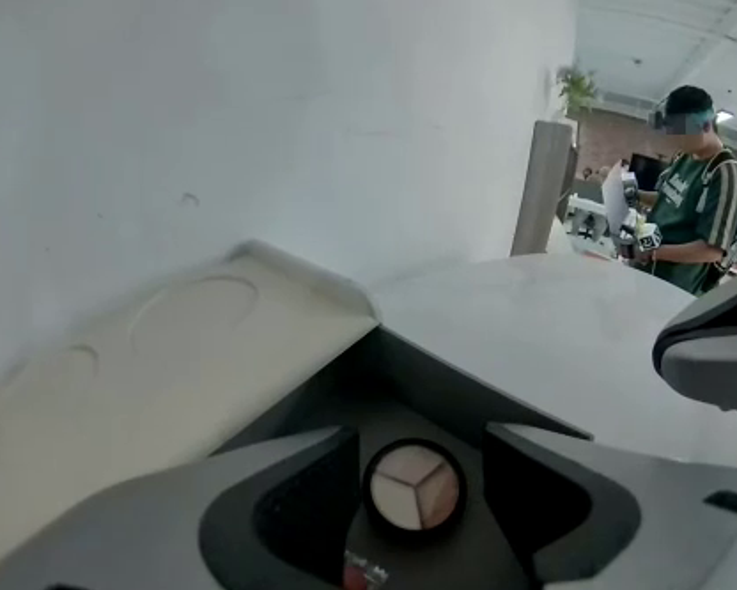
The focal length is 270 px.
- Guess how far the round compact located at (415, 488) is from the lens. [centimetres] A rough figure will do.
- It's 11 centimetres away.
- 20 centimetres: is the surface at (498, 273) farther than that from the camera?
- Yes
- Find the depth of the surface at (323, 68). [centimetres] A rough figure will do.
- About 20 centimetres from the camera.
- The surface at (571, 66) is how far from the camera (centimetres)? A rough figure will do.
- Estimated at 62 centimetres.
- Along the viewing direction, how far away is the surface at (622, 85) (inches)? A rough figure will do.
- Approximately 101 inches.
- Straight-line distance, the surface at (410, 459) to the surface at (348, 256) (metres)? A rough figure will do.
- Best guess: 0.23 metres.
